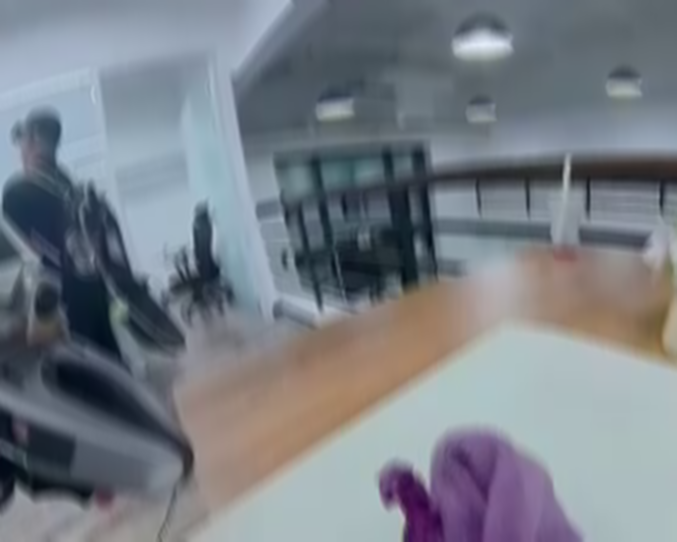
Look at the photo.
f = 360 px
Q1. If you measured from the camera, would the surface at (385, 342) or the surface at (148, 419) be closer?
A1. The surface at (148, 419).

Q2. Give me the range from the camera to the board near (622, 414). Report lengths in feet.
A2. 0.5 feet.

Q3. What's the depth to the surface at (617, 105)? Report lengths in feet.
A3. 14.9 feet.

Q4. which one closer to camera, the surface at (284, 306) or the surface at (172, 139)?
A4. The surface at (284, 306).

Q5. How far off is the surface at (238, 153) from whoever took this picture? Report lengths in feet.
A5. 11.8 feet.

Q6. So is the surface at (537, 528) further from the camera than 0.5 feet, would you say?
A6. No.

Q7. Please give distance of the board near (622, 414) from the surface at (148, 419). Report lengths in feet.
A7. 0.9 feet.

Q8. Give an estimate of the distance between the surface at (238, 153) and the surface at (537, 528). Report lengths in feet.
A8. 12.6 feet.

